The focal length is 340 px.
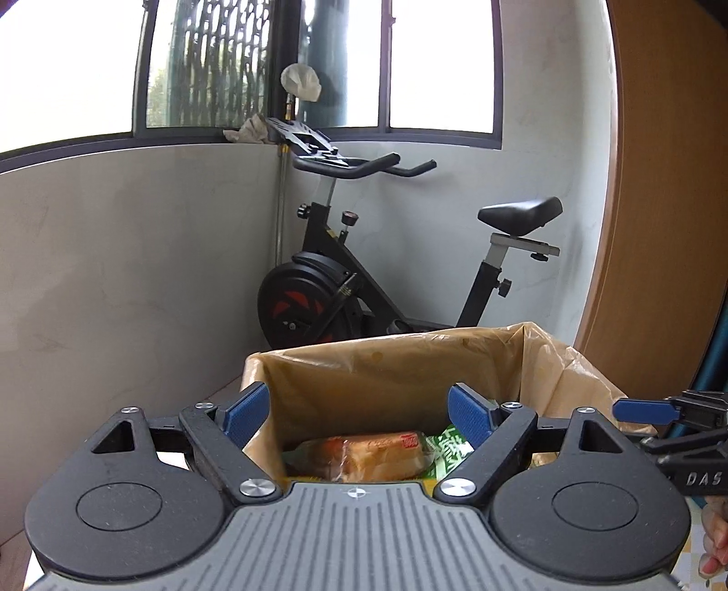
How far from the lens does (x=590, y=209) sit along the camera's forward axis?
803mm

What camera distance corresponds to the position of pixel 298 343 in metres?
1.277

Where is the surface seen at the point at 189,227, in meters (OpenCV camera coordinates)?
(-0.590, -0.274, 1.053)

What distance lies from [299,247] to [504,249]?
90.5 cm

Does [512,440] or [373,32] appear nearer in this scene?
[512,440]

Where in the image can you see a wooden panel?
(669,227)

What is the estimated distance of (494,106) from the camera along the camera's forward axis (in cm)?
107.9

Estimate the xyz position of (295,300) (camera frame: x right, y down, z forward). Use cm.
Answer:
(-23.6, -2.2, 124.1)

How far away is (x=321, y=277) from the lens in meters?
1.161

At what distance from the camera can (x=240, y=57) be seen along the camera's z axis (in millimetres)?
1265

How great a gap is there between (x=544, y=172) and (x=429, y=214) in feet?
1.500

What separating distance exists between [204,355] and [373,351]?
3.617ft

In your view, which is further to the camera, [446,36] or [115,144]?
[446,36]

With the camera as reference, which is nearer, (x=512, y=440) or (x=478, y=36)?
(x=512, y=440)

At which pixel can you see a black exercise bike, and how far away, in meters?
(364, 295), 1.144 meters

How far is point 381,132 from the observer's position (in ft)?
4.342

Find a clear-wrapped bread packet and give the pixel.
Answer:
(368, 456)

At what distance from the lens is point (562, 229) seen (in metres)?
0.995

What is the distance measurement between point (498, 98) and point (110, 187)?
1.365 meters

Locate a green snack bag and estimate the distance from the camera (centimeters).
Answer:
(448,452), 27.9 centimeters

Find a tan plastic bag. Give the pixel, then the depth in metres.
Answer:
(410, 364), 0.325 metres

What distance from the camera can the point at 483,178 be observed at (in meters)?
1.076
